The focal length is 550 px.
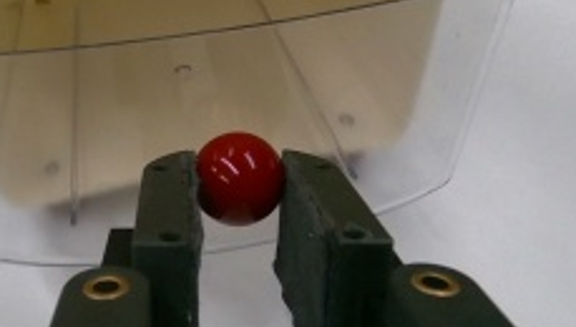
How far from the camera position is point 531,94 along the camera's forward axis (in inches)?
8.78

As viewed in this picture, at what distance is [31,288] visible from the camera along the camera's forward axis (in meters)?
0.146

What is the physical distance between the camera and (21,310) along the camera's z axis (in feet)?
0.463

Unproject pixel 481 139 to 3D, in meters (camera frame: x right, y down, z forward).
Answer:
(0.065, -0.008, 0.203)

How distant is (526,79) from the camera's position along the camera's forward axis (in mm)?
230

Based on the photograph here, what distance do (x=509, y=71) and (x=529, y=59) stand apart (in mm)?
13

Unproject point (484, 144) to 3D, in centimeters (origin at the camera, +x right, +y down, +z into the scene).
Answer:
(6.5, -0.7, 20.1)

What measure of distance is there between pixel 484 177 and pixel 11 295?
0.495ft

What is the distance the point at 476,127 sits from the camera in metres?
0.208

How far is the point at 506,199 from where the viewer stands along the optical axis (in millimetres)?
184

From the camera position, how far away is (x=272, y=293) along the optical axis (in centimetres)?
15.3

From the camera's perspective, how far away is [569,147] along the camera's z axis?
0.203 m

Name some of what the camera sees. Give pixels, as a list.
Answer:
- clear plastic drawer (436, 109)
